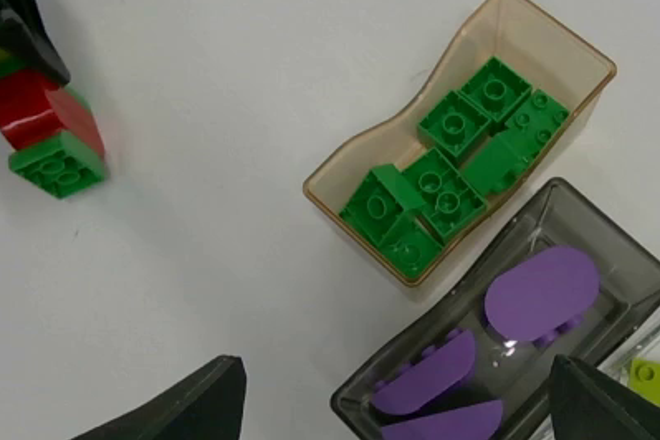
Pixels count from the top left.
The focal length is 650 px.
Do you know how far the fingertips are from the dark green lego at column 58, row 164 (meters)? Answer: 0.309 metres
